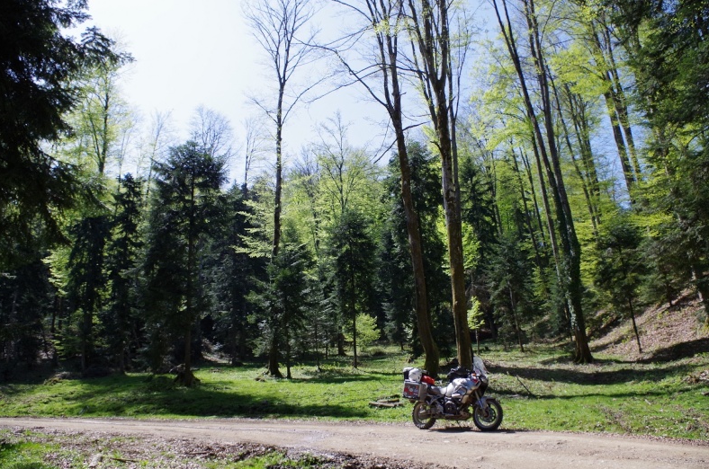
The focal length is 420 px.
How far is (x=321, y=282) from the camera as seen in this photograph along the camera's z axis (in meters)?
26.7

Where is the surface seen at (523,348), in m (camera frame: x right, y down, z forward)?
(10.54, 7.12, 26.31)

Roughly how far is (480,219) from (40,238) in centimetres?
3240

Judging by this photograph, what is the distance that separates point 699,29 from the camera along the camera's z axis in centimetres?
901

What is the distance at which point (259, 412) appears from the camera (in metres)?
12.3

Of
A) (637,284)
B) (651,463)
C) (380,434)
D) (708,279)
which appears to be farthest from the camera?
(637,284)

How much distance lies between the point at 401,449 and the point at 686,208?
8.85m

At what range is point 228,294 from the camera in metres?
32.1

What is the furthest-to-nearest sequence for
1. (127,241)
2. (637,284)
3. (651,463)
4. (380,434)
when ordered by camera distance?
1. (127,241)
2. (637,284)
3. (380,434)
4. (651,463)

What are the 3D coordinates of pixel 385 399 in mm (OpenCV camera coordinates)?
(901, 4805, 12236)

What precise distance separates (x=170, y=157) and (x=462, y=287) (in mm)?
15159

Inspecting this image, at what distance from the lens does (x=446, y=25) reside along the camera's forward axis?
12155mm

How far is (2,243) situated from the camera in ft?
26.9

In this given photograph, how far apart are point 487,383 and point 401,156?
912 cm

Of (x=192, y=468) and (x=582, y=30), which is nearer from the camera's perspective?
(x=192, y=468)

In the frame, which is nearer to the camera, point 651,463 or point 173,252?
point 651,463

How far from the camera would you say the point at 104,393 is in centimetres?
1758

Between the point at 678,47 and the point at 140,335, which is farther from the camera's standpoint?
the point at 140,335

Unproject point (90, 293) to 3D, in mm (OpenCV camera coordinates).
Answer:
(-16126, 3601, 25634)

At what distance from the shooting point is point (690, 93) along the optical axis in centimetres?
836

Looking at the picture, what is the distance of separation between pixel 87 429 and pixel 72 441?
2371 millimetres

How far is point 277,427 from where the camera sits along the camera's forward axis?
967cm

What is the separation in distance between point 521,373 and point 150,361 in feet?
55.5
